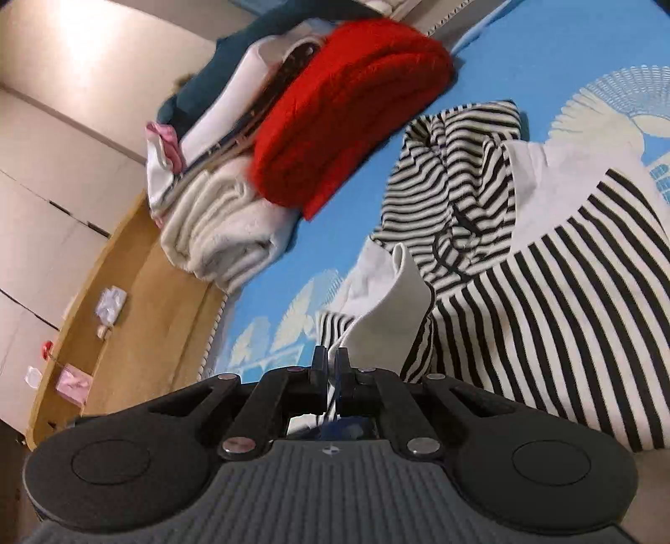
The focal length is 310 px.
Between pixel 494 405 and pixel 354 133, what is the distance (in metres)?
0.658

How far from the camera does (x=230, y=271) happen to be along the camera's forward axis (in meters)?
1.069

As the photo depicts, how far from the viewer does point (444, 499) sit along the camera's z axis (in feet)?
0.138

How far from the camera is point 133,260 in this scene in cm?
107.1

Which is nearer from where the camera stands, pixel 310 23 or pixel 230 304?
pixel 310 23

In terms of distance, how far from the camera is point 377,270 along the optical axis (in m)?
0.421

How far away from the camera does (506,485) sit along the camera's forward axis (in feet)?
0.138

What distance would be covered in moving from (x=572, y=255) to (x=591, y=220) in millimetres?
38

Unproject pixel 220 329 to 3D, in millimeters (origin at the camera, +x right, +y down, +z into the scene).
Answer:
(-429, 169, 1120)

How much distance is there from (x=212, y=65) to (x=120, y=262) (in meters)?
0.815

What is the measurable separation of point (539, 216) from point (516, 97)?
22.1 centimetres

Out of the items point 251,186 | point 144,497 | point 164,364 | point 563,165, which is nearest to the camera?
point 144,497

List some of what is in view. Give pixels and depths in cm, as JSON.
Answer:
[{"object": "blue bed", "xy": [494, 58], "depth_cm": 40.3}]

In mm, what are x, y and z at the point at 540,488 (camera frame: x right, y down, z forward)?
(38, 37, 39)

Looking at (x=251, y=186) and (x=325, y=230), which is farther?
(x=251, y=186)

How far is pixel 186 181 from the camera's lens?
85.6cm

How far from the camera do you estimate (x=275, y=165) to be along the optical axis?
0.690 metres

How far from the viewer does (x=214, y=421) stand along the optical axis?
0.069 metres
